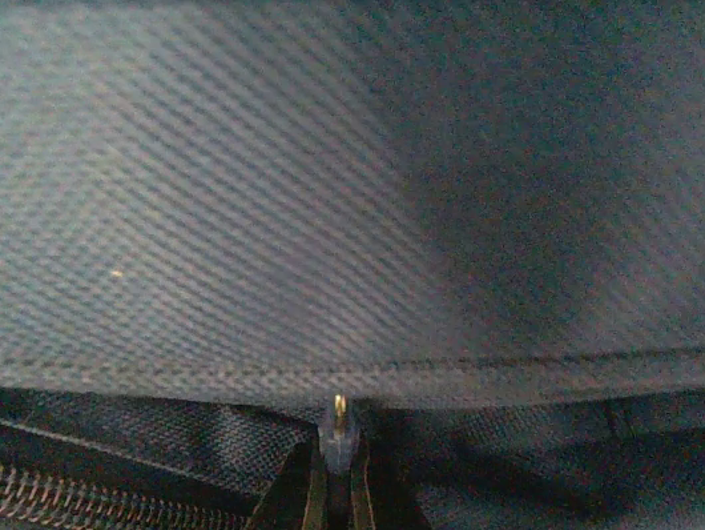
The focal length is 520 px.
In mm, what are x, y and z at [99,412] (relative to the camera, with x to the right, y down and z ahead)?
(-51, 30, 102)

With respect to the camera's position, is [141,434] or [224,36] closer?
[224,36]

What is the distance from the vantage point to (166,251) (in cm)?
7.1

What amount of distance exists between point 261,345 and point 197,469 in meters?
0.045

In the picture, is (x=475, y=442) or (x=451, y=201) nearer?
(x=451, y=201)

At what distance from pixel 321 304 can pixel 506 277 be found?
0.027 metres

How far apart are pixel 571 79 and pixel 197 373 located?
0.215 ft

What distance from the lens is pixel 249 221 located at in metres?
0.071

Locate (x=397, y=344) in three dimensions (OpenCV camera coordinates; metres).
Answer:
(0.007, 0.012, 0.079)

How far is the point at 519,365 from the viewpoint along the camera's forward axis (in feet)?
0.270

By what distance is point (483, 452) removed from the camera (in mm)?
114

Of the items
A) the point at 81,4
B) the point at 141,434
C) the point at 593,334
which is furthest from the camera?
the point at 141,434

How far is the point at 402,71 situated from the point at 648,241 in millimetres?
43

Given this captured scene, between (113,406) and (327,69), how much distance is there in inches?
3.10

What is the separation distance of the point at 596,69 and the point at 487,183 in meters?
0.019

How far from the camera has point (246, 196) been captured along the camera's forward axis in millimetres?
69

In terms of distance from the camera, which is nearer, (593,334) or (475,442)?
(593,334)

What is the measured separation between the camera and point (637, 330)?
0.082m

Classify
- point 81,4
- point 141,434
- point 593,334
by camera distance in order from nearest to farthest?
1. point 81,4
2. point 593,334
3. point 141,434

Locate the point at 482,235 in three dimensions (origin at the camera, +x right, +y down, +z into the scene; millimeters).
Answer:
(18, -4, 75)

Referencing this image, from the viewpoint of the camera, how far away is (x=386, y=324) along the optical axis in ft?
0.256

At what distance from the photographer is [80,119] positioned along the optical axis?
0.213ft

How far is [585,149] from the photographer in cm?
7.1
